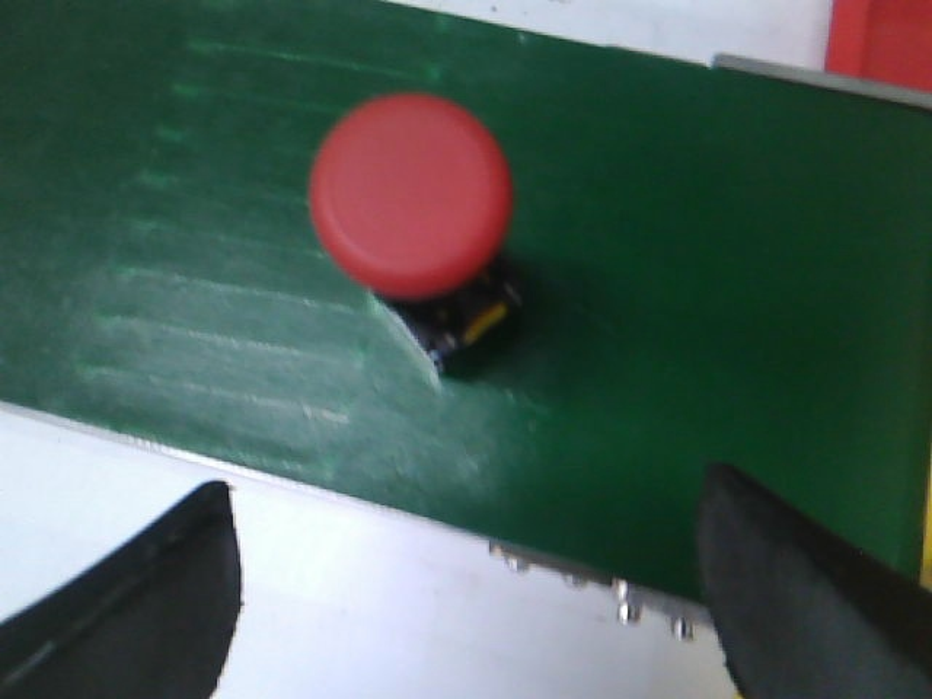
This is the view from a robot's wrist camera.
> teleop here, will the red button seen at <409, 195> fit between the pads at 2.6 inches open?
yes
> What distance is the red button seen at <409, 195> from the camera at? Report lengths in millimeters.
Its depth is about 134 millimeters.
